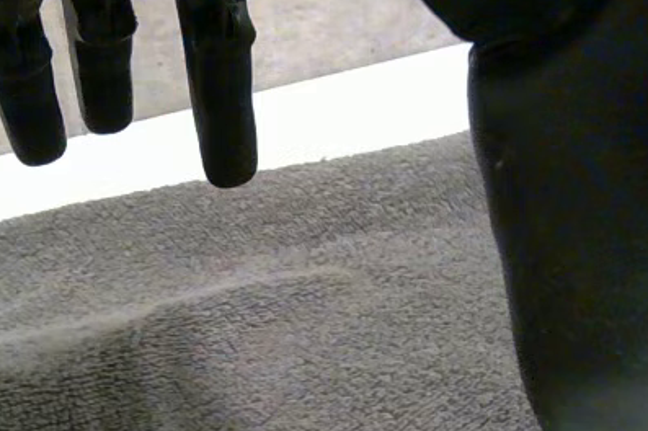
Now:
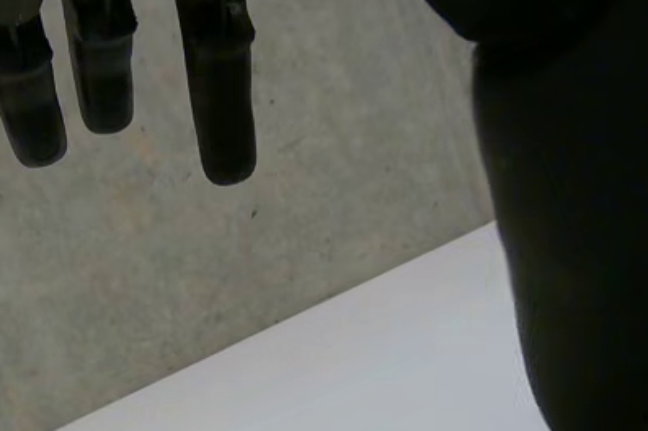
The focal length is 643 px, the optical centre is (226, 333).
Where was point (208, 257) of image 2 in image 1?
out of view
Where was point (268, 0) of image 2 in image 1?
out of view
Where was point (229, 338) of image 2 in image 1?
out of view
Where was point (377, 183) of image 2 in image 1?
out of view
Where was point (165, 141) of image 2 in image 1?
out of view
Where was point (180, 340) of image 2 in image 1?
out of view
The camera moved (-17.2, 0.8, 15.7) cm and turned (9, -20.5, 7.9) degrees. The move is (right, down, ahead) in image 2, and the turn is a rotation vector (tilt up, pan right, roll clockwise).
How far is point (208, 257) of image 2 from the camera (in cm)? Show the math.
Match in image 1: out of view, so can't triangulate
Estimated depth ≈ 57.6 cm
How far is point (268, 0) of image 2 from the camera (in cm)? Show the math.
Match in image 1: out of view, so can't triangulate
Estimated depth ≈ 53.5 cm
